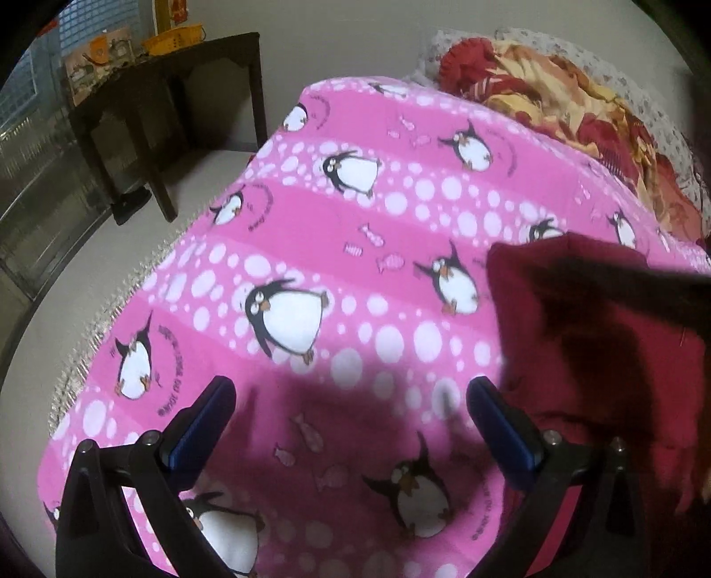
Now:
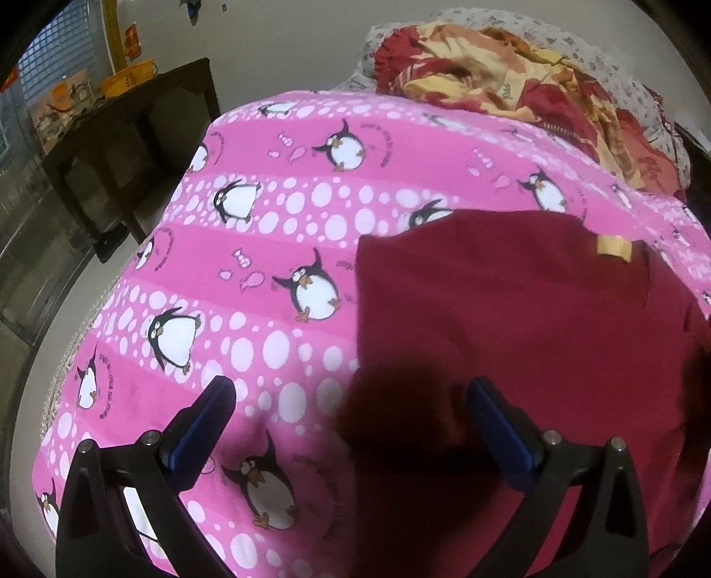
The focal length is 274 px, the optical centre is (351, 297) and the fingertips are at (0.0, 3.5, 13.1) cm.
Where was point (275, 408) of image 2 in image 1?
[428, 406]
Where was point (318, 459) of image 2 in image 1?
[474, 458]
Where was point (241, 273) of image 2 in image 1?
[375, 252]
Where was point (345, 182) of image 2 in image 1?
[474, 182]
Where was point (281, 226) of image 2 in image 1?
[412, 211]
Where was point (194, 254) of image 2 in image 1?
[305, 221]
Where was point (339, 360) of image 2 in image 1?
[488, 356]
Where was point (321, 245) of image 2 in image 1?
[456, 239]
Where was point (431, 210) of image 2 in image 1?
[546, 227]
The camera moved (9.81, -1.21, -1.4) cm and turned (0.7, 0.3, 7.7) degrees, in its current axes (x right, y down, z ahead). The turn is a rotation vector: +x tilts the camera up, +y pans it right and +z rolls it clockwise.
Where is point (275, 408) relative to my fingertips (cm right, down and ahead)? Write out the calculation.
Same point in image 1: (428, 406)
Lens distortion: too large to triangulate
Depth by eye ≈ 15.4 cm
Right of the camera ≈ -4.7 cm
Down from the camera ≈ 6.8 cm
From the fingertips = (right, down, depth) - fingertips = (-4.7, 6.8, 15.4) - (0.0, 3.5, 13.1) = (-4.7, 3.3, 2.3) cm
Between the fingers? no
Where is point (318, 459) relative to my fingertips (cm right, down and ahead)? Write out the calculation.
Same point in image 1: (474, 458)
Lens distortion: too large to triangulate
Depth by eye ≈ 13.7 cm
Right of the camera ≈ -1.9 cm
Down from the camera ≈ 9.3 cm
From the fingertips = (right, down, depth) - fingertips = (-1.9, 9.3, 13.7) - (0.0, 3.5, 13.1) = (-1.9, 5.8, 0.6) cm
Between the fingers? no
